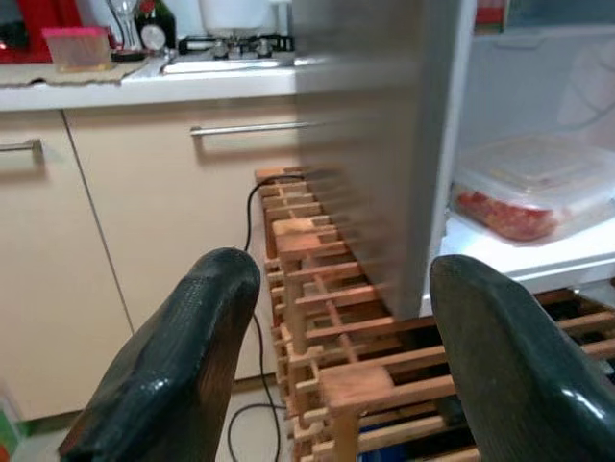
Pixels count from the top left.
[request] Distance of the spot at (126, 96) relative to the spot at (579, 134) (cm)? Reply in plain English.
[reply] distance from the spot at (579, 134) to the spot at (126, 96) is roughly 68.1 centimetres
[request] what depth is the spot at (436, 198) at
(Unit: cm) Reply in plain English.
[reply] Seen from the camera, the spot at (436, 198) lies at a depth of 30.0 centimetres.
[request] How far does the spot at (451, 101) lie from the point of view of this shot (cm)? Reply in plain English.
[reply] The depth of the spot at (451, 101) is 26.3 centimetres.
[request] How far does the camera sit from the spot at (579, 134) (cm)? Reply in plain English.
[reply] Measured from the camera, the spot at (579, 134) is 56.0 centimetres away.
